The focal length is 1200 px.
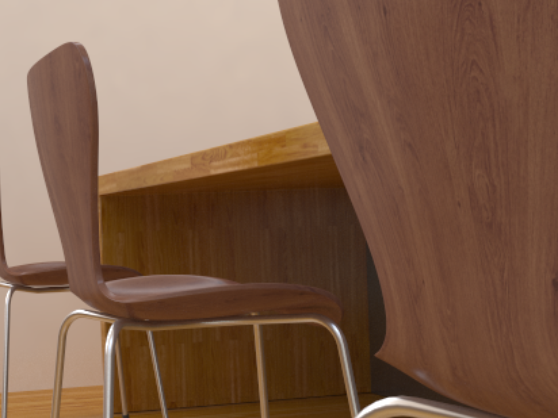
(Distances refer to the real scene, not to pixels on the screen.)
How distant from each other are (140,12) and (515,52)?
3218mm

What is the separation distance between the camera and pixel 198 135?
3717 mm

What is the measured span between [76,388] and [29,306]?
0.93 ft

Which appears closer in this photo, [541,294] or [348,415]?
[541,294]

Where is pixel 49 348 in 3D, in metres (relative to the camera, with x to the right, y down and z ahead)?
(-0.68, 0.42, 3.53)

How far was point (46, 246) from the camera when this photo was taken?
3.54 m

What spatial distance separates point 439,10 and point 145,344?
254cm

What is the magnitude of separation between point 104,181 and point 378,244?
2.30 metres

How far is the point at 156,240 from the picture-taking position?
3.06 m

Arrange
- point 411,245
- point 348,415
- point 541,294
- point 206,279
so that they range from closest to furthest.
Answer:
1. point 541,294
2. point 411,245
3. point 206,279
4. point 348,415

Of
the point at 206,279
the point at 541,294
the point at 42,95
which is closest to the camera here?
the point at 541,294

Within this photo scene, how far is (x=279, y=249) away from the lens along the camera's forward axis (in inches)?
125

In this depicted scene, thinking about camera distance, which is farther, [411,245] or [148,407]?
[148,407]

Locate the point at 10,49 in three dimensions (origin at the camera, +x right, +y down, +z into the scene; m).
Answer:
(-0.79, -0.47, 3.52)

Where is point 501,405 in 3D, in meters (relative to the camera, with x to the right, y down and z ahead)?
(0.11, 0.10, 0.62)

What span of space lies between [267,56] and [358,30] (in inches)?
125

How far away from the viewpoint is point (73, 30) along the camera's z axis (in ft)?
11.8

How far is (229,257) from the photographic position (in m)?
3.13

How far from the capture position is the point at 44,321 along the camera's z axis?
3529mm

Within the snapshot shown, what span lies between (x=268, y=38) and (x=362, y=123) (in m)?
3.17

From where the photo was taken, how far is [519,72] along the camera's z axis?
530 mm

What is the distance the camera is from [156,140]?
3.67m

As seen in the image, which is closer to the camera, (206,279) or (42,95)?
(42,95)
